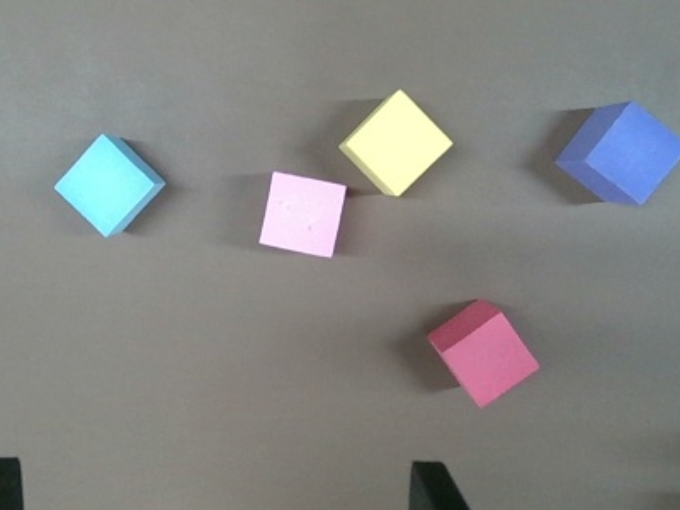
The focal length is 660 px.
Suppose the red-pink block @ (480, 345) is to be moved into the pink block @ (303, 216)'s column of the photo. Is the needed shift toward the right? No
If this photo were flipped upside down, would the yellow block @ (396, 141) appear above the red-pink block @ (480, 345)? No
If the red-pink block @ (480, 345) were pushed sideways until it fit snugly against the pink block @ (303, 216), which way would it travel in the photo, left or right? Left
